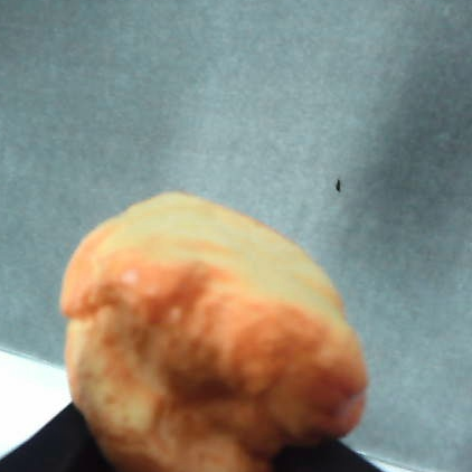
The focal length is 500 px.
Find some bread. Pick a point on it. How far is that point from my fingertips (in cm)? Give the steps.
Where the fingertips would meet: pixel (181, 380), depth ~ 12.3 cm
Bread: pixel (209, 350), depth ~ 7.3 cm
Ahead = object depth - fingertip depth = 7.3 - 12.3 = -5.0 cm
Right of the fingertips ~ 0.4 cm
Down from the fingertips ~ -1.6 cm
Total distance = sqrt(ahead**2 + right**2 + down**2) = sqrt((-5.0)**2 + 0.4**2 + (-1.6)**2) = 5.3 cm
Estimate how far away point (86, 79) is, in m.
0.29
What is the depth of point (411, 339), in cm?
24.1
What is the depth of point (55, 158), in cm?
30.3
